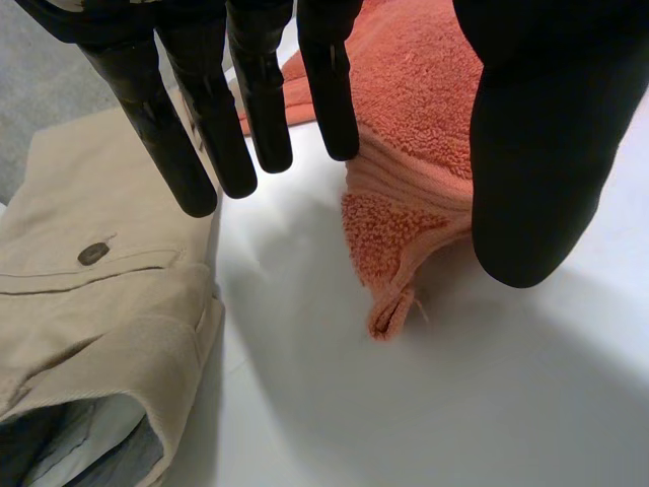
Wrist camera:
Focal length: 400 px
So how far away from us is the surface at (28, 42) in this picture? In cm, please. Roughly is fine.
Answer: 49 cm
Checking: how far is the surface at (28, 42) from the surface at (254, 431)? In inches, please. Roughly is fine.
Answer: 23 in
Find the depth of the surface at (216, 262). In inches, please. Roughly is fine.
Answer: 8 in
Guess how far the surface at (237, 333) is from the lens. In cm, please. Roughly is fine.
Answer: 18 cm
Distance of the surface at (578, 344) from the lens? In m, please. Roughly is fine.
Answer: 0.13 m
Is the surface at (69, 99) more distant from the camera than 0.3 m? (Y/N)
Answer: Y
